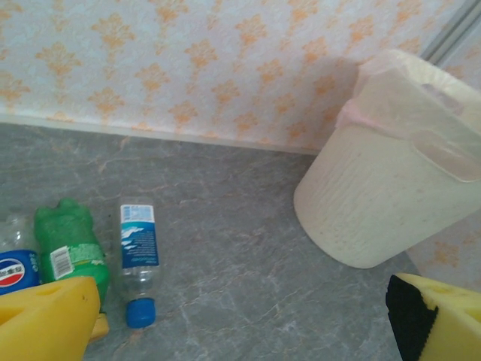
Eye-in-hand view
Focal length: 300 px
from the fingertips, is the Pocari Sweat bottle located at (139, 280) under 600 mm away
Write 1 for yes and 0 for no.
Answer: 1
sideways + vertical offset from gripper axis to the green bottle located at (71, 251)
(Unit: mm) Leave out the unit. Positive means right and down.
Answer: (-176, 127)
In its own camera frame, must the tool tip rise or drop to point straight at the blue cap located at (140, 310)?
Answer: down
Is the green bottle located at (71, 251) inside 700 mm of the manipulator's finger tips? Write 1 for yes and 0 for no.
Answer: 1
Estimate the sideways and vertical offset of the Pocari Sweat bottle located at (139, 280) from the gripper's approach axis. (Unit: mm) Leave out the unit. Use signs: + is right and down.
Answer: (-111, 168)
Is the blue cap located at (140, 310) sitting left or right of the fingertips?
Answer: left
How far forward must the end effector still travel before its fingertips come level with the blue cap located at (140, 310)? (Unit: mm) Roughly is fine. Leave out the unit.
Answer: 151
